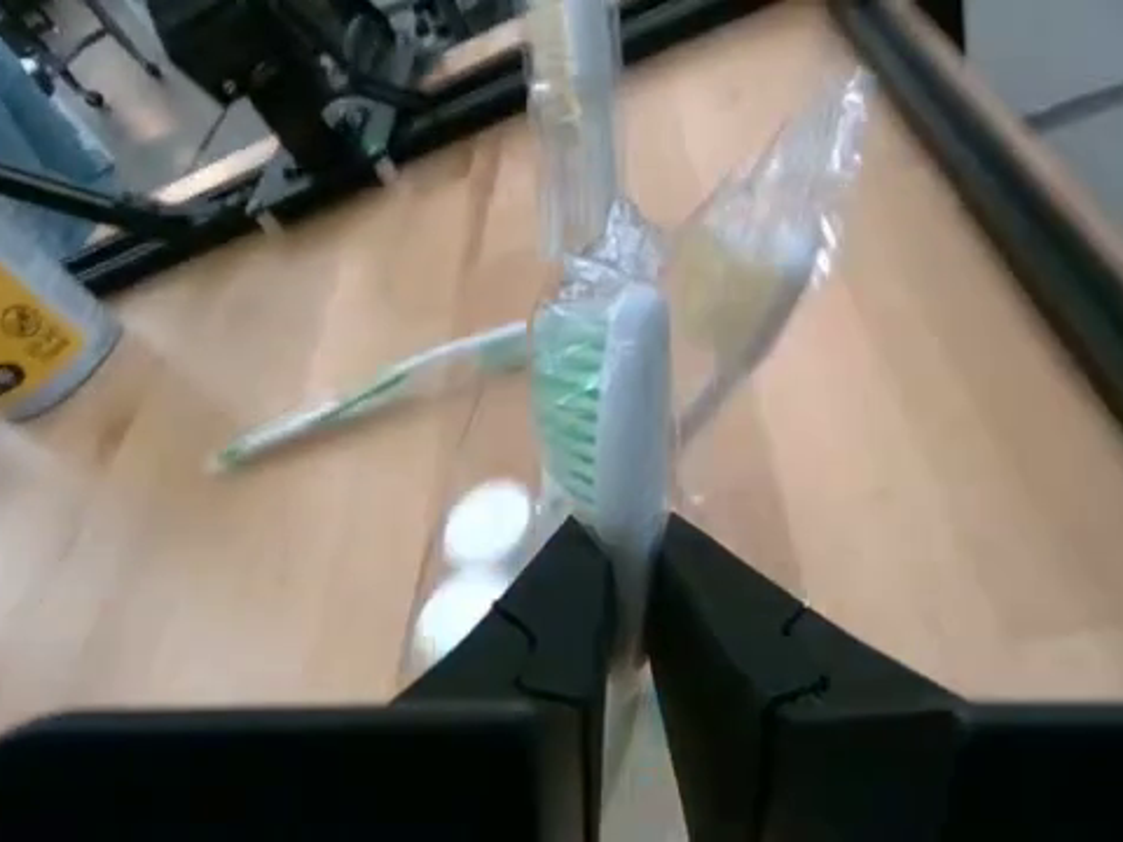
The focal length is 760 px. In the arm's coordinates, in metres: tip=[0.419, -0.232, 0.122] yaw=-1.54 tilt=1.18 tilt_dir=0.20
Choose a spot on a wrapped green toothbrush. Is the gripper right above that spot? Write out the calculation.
Wrapped green toothbrush: at (593, 417)
Spot straight below the gripper: (633, 545)
Error right in the picture ≈ 0.002 m
Error up in the picture ≈ 0.004 m
Picture right, in the arm's axes = (cos(yaw), sin(yaw)) = (cos(-1.54), sin(-1.54)) = (0.031, -1.000)
Picture up, in the arm's axes = (-sin(yaw), cos(yaw)) = (1.000, 0.031)
Move = error right × picture right + error up × picture up = 0.002 × (0.031, -1.000) + 0.004 × (1.000, 0.031) = (0.004, -0.002) m
Target = tip + move = (0.419, -0.232) + (0.004, -0.002) = (0.423, -0.234) m
Distance to move = √(0.004² + (-0.002)²) = 0.004 m
Lined up (within 0.02 m)? 0.004 < 0.02, so yes
